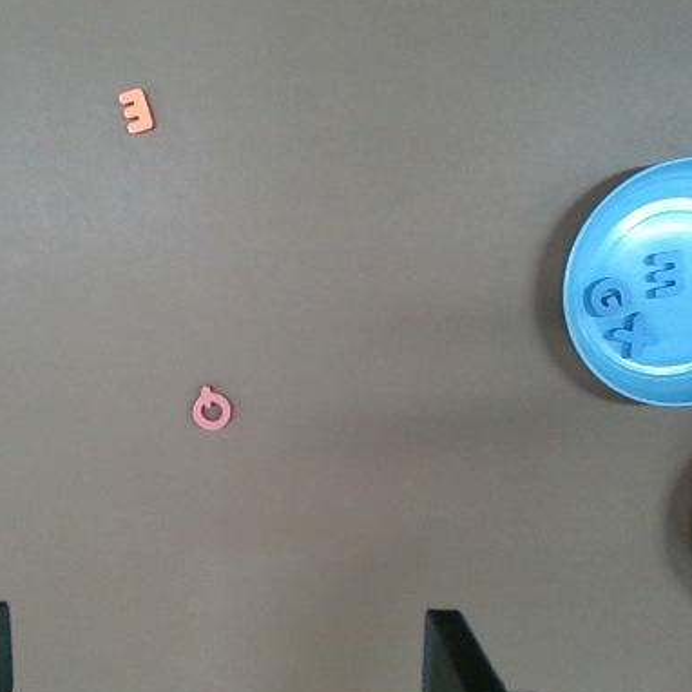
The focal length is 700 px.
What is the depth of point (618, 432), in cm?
61.0
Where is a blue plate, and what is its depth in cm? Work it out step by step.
Location: (689, 278)
Edge pixels: (689, 158), (689, 404)
Size in the image = 404 − 158 = 246 px
Physical size ≈ 19.9 cm
Distance = focal length × physical size / size in the image = 700 × 19.9 / 246 = 56.6 cm
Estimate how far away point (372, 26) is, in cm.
54.8
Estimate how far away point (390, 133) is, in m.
0.564
